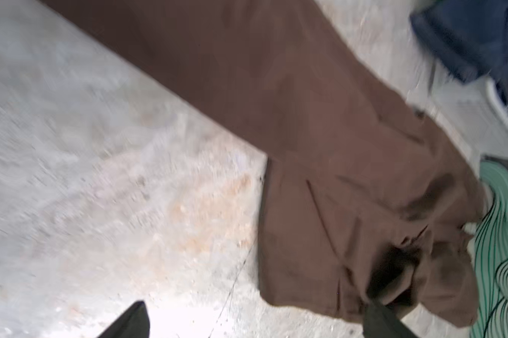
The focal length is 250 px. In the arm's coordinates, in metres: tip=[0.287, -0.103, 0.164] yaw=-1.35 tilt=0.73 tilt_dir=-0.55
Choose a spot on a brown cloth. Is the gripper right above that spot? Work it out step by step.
Brown cloth: at (199, 5)
Going straight down, the gripper lands at: (159, 232)
Offset right in the image ≈ 0.035 m
Offset up in the image ≈ 0.204 m
Image right, in the arm's axes = (cos(yaw), sin(yaw)) = (cos(-1.35), sin(-1.35)) = (0.219, -0.976)
Image up, in the arm's axes = (-sin(yaw), cos(yaw)) = (0.976, 0.219)
Move = offset right × image right + offset up × image up = 0.035 × (0.219, -0.976) + 0.204 × (0.976, 0.219) = (0.207, 0.011) m
Target = tip + move = (0.287, -0.103) + (0.207, 0.011) = (0.494, -0.092) m
Distance to move = √(0.207² + 0.011²) = 0.207 m
Lined up (within 0.02 m)? 0.207 ≥ 0.02, so no
